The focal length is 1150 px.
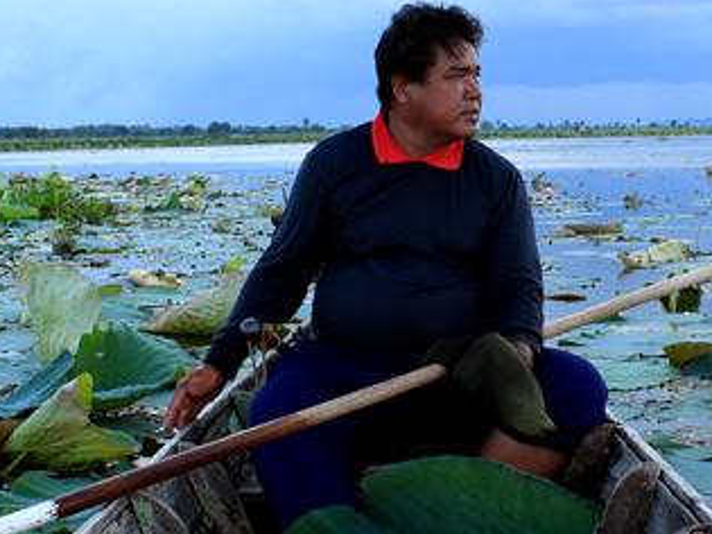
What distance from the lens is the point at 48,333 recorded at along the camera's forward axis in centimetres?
432

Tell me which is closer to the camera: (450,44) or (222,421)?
(450,44)

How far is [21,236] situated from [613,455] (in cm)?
978

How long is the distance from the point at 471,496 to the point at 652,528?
1.17 ft

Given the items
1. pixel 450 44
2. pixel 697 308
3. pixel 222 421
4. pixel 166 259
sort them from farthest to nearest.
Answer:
pixel 166 259 > pixel 697 308 > pixel 222 421 > pixel 450 44

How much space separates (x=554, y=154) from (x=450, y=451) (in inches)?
1503

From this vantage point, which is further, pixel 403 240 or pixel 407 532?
pixel 403 240

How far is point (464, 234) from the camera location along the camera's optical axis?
2.83 m

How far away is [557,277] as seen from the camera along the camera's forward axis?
25.6 ft

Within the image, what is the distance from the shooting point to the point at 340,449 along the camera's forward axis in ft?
8.99

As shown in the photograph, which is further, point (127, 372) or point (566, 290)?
point (566, 290)

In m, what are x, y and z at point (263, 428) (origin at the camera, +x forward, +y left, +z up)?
(2.42, 0.18, -0.33)

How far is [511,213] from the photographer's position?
112 inches

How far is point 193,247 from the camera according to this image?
33.1 ft

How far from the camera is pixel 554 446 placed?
2.74m

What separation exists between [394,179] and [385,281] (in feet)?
0.84

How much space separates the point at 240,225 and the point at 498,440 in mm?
9776

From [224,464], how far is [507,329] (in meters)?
0.78

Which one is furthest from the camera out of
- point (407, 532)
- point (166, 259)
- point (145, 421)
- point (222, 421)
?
point (166, 259)

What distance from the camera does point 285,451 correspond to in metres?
2.55

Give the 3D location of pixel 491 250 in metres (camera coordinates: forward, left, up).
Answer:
(2.87, -0.34, 0.04)

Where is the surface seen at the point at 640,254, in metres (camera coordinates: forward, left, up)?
(7.57, -1.91, 0.08)

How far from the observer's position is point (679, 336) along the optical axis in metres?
5.61
